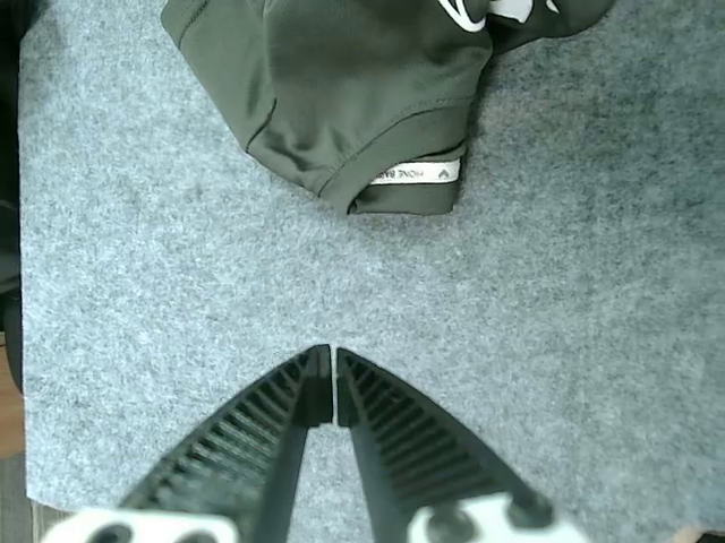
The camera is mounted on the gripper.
spatial distance the dark shirt at x=341, y=102 to the olive shirt at x=341, y=79 (millimetres): 11
measured depth of the olive shirt at x=341, y=79 (millimetres): 254
which farther pixel x=102, y=118 vs pixel x=608, y=131: pixel x=102, y=118
pixel x=247, y=174-pixel x=539, y=459 closer to camera: pixel x=539, y=459
